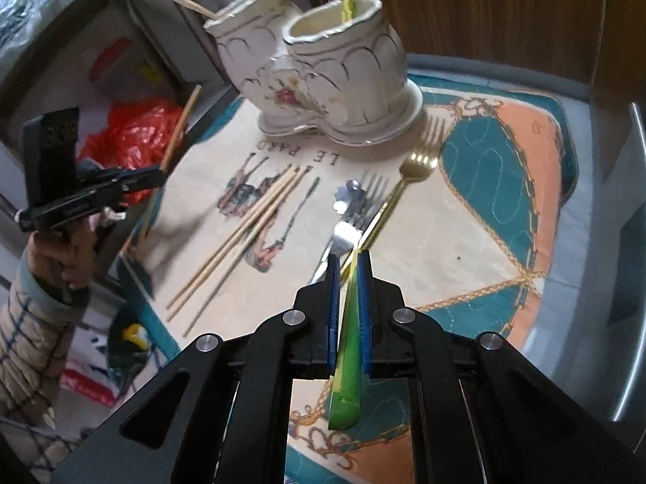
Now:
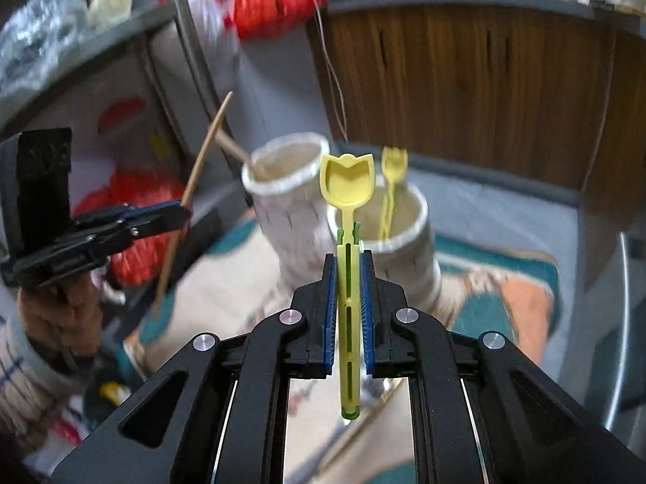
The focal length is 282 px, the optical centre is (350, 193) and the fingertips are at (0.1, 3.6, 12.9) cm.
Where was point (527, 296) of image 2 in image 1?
[528, 120]
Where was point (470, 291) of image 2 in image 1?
[461, 116]
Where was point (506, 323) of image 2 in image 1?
[507, 146]
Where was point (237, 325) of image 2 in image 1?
[219, 190]
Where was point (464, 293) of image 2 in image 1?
[454, 117]
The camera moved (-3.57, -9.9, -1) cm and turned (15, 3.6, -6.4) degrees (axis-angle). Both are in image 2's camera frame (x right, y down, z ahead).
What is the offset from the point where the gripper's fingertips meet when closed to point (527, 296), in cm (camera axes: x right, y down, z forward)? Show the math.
Match in image 1: (528, 120)
Lens distortion: too large to triangulate
Depth by eye ≈ 24.0 cm
Right of the camera ≈ 18.7 cm
Down from the camera ≈ 10.9 cm
From the fingertips = (right, down, depth) - fingertips = (18.7, 10.9, 24.0) - (0.1, 3.6, 12.9) = (18.6, 7.3, 11.1) cm
Would the fingertips close on that exact spot? no
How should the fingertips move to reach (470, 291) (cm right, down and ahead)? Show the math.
Match in image 1: (461, 116)
Lens distortion: too large to triangulate
Depth by eye ≈ 26.7 cm
Right of the camera ≈ 12.8 cm
Down from the camera ≈ 10.4 cm
From the fingertips = (right, down, depth) - fingertips = (12.8, 10.4, 26.7) - (0.1, 3.6, 12.9) = (12.7, 6.8, 13.8) cm
Would the fingertips close on that exact spot? no
